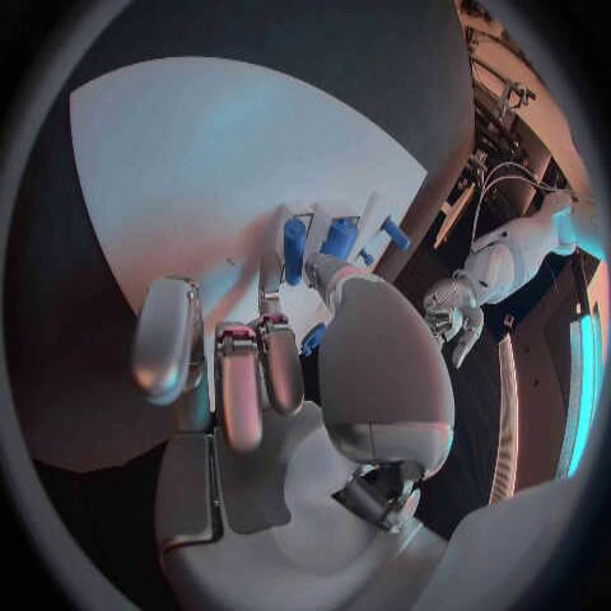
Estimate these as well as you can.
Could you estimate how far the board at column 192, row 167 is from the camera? 2.5in
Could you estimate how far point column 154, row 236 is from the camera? 2.7in
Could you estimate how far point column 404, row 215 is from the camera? 10.7in
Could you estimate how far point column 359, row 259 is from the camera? 9.7in
